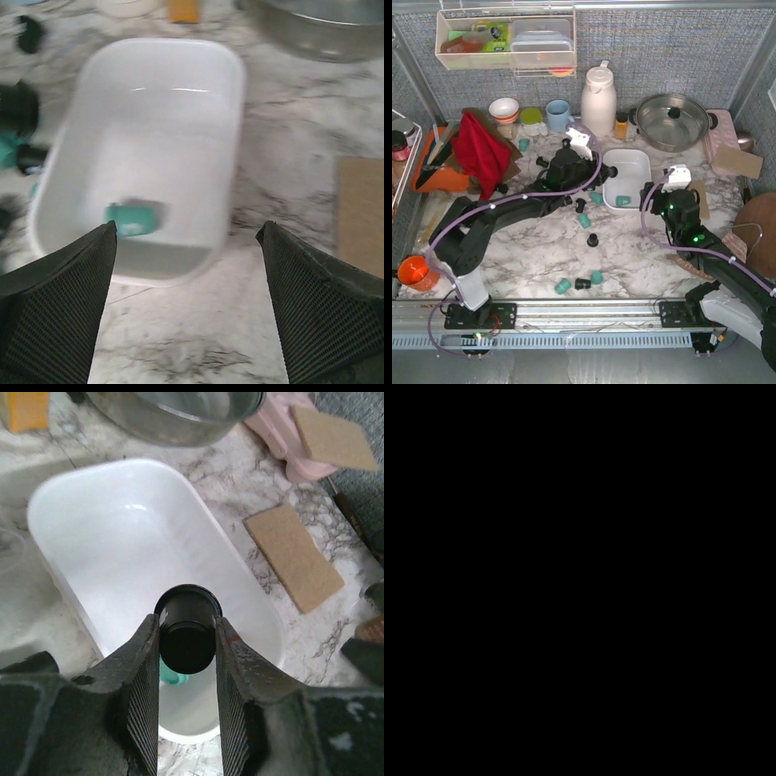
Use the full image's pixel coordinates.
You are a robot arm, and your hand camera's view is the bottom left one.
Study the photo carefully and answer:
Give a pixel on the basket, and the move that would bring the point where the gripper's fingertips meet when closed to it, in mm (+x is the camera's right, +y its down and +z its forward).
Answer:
(123,536), offset (-68, -70, 187)

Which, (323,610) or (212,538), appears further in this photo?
(323,610)

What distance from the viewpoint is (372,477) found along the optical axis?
1.835ft

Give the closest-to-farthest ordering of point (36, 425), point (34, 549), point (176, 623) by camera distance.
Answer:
point (176, 623) → point (34, 549) → point (36, 425)

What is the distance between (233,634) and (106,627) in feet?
0.664

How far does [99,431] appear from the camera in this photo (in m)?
0.381

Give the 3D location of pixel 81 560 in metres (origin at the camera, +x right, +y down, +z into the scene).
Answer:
(-0.109, -0.022, 0.308)

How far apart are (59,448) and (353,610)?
446 mm

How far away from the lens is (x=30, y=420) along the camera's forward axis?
325mm

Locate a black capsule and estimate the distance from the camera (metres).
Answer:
(188, 603), 0.152 metres

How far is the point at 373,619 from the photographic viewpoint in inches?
18.04

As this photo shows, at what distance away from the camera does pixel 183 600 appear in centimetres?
15.4

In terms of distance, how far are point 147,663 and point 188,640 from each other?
1.44 inches

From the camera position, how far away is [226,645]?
10.9 cm

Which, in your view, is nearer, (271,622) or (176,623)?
(176,623)

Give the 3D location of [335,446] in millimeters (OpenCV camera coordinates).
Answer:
(218, -210, 471)

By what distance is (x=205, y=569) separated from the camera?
35.2 cm

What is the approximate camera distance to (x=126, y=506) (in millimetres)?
347

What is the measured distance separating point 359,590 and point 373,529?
0.545 ft
